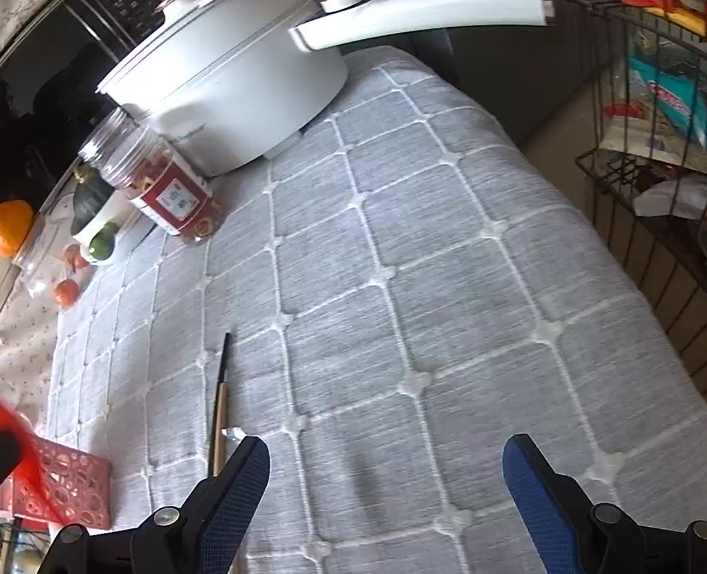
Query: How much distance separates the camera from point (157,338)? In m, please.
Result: 0.291 meters
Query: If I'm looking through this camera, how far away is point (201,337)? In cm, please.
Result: 26.4 centimeters
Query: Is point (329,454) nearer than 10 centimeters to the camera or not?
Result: No
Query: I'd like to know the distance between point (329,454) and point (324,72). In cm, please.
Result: 32.9 centimeters
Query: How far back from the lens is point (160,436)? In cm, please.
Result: 23.6 centimeters
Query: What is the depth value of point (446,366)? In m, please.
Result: 0.174 meters
